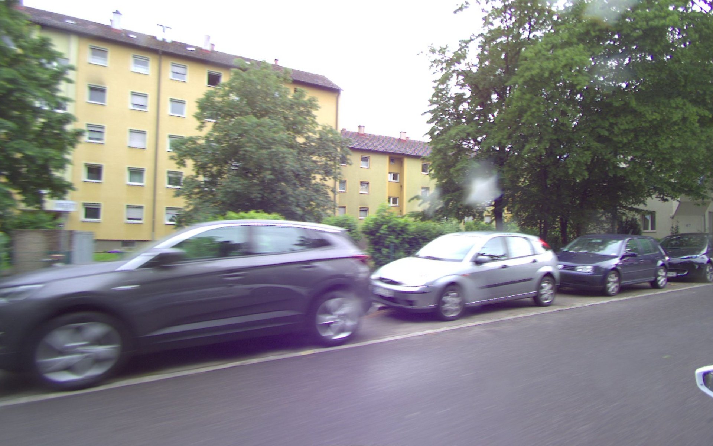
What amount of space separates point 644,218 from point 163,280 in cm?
3727

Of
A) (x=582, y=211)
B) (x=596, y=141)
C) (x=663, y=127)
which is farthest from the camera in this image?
(x=582, y=211)

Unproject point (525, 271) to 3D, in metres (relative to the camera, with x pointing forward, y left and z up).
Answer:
(7.11, -3.23, -0.85)

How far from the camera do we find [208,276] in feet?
13.0

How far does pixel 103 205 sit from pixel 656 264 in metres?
31.7

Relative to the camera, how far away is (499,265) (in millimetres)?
6781

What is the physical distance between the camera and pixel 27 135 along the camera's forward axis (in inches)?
600

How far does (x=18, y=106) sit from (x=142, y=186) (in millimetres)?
14624

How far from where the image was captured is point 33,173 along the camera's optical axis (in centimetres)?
1392

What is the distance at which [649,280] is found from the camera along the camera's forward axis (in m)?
10.1

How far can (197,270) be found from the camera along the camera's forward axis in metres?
3.92

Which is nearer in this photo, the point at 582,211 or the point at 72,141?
the point at 72,141

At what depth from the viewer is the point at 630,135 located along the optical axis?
1451cm

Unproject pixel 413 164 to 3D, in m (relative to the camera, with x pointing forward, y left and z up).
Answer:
(42.79, -6.32, 6.90)

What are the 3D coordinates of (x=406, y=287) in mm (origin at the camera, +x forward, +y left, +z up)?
(5981, -776, -976)

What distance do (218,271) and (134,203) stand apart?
2833 cm

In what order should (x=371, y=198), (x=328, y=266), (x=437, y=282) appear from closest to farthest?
1. (x=328, y=266)
2. (x=437, y=282)
3. (x=371, y=198)

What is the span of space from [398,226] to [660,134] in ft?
35.5

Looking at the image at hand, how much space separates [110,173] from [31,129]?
13185 mm

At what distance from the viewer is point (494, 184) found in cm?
1815

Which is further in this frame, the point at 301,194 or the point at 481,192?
the point at 301,194

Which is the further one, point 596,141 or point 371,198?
point 371,198

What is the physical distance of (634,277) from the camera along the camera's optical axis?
9.48 m
